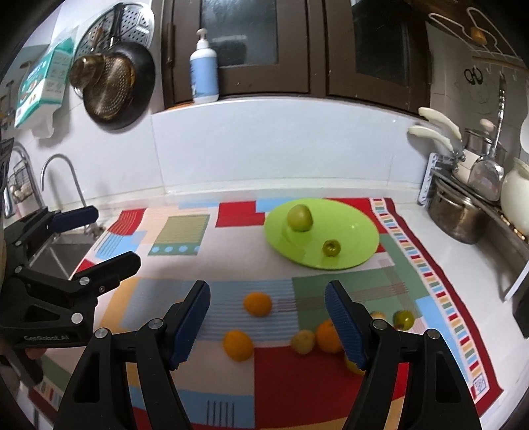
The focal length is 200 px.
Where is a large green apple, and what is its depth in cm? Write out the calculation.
Pixel: (299, 217)
Edges: (295, 205), (303, 231)
Size in the image = √((303 − 295)² + (231 − 205)²) = 27 px
True size ≈ 5.1 cm
Distance from the camera = focal length × true size / size in the image = 200 × 5.1 / 27 = 37.8 cm
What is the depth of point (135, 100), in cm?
30.7
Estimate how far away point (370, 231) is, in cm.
36.3
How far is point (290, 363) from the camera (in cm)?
19.2
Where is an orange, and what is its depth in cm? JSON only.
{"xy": [237, 345], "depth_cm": 18.8}
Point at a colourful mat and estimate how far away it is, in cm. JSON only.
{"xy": [297, 390], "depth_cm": 16.2}
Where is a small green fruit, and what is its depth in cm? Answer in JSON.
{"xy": [403, 319], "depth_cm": 19.9}
